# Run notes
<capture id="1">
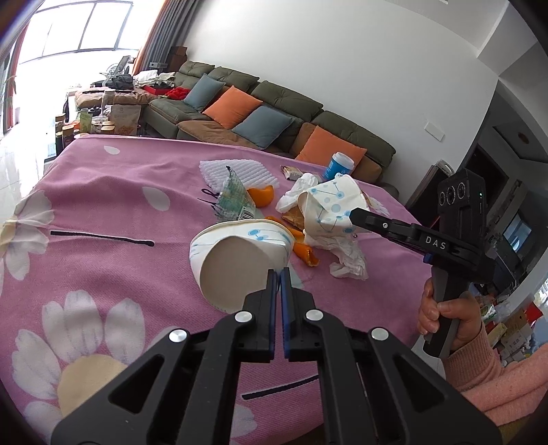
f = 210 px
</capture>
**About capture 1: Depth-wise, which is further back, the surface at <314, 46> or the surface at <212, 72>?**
The surface at <212, 72>

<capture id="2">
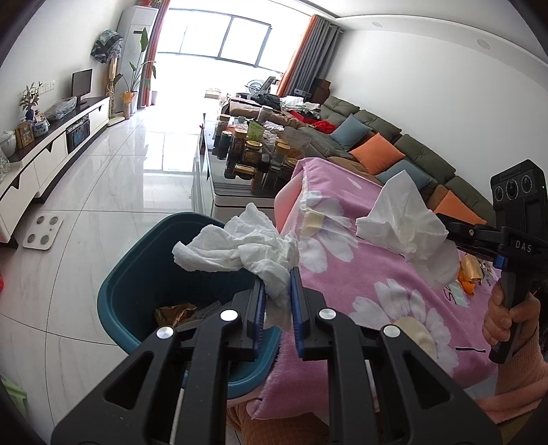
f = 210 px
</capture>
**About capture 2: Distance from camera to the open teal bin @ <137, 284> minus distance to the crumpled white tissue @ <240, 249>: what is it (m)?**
About 0.11 m

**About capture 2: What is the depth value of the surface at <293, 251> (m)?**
About 0.13 m

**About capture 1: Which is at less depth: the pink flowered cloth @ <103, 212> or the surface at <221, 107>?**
The pink flowered cloth @ <103, 212>

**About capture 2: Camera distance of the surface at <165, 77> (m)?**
About 3.15 m

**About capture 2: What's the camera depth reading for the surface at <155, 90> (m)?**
About 2.87 m

